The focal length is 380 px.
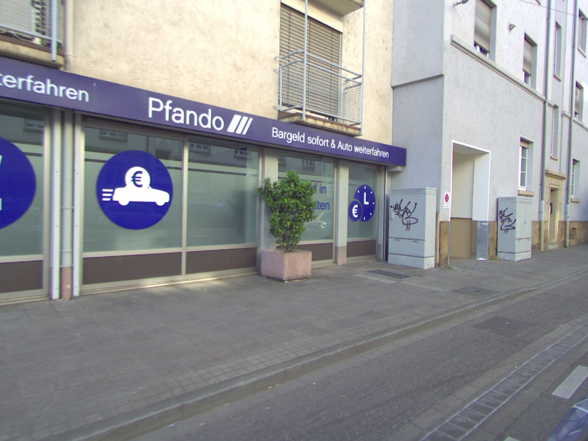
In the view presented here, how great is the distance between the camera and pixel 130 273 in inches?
230

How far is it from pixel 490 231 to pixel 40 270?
36.3ft

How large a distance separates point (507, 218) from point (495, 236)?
63 cm

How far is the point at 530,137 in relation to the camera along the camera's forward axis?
13.8 meters

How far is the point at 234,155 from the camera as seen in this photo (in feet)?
26.5

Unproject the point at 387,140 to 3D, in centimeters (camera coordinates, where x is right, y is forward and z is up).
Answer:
(245, 1023, 203)

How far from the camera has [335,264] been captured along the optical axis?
8.85 metres

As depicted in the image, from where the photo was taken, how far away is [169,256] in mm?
6259

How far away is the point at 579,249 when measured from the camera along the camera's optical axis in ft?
49.4

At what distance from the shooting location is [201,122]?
5985 mm

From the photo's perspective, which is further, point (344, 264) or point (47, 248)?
point (344, 264)

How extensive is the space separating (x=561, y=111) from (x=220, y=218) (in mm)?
15947

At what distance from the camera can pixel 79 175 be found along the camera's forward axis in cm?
520

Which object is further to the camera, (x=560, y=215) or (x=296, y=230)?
(x=560, y=215)

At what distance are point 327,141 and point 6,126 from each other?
5956 mm

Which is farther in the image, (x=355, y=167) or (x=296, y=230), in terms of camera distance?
(x=355, y=167)

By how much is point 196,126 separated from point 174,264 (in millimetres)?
2217

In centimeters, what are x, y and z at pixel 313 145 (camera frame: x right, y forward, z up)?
(38, 769, 145)

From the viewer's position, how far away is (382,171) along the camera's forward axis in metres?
10.3

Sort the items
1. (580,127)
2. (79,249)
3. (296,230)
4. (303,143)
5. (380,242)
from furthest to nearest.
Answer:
(580,127), (380,242), (303,143), (296,230), (79,249)

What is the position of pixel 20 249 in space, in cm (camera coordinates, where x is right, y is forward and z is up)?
(-359, 488, -37)

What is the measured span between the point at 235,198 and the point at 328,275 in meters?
2.32

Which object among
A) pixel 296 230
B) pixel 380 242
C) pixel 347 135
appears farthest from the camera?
pixel 380 242
